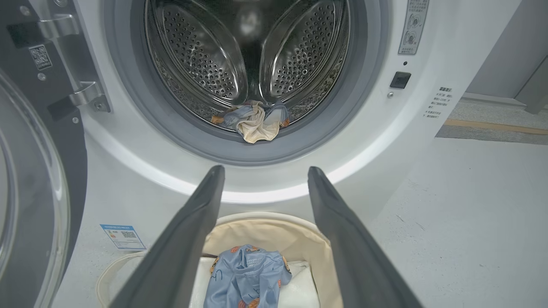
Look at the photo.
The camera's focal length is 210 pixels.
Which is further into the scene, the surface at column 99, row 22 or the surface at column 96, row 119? The surface at column 96, row 119.
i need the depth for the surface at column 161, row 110 0.299 m.
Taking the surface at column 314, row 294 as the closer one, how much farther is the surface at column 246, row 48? 0.164 m.
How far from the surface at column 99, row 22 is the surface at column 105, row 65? 0.051 m.
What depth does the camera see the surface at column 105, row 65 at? 0.251 m.
